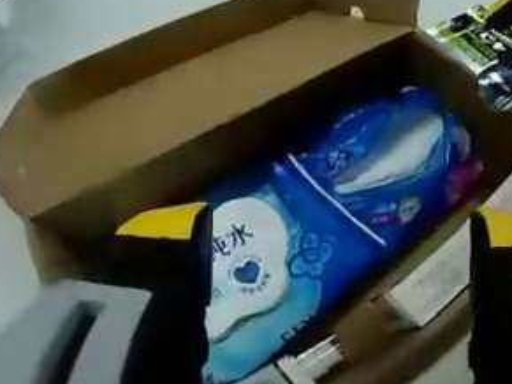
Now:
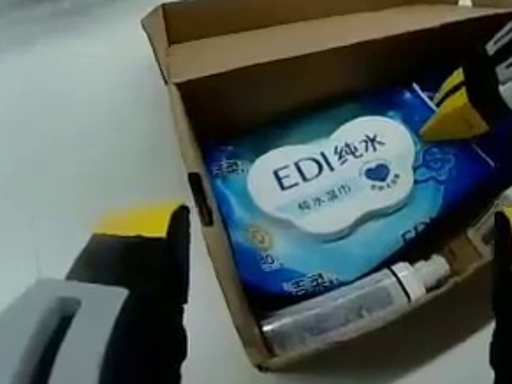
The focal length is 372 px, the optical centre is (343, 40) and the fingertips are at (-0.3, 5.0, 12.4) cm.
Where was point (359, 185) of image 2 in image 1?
[229, 289]
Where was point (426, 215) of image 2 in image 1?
[305, 313]
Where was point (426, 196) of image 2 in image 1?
[303, 292]
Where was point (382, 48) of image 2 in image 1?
[246, 117]
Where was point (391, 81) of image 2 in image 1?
[263, 149]
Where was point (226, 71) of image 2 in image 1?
[73, 198]
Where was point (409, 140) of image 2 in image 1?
[281, 227]
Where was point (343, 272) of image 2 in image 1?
[230, 371]
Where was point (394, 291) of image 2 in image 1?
out of view
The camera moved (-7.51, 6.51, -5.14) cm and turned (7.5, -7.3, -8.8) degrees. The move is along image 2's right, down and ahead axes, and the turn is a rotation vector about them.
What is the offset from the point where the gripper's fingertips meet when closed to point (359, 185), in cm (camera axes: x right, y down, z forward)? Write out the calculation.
Same point in image 1: (229, 289)
Lens distortion: too large to triangulate
Depth by eye ≈ 21.0 cm
Right of the camera ≈ 1.0 cm
Down from the camera ≈ 8.6 cm
Offset = (right, down, depth) - fingertips = (1.0, 8.6, 21.0) - (-0.3, 5.0, 12.4) = (1.3, 3.6, 8.6) cm
Between the fingers? no
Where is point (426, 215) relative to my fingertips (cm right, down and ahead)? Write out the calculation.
Same point in image 1: (305, 313)
Lens distortion: too large to triangulate
Depth by eye ≈ 19.8 cm
Right of the camera ≈ 4.9 cm
Down from the camera ≈ 10.3 cm
Offset = (right, down, depth) - fingertips = (4.9, 10.3, 19.8) - (-0.3, 5.0, 12.4) = (5.2, 5.3, 7.4) cm
Between the fingers? no
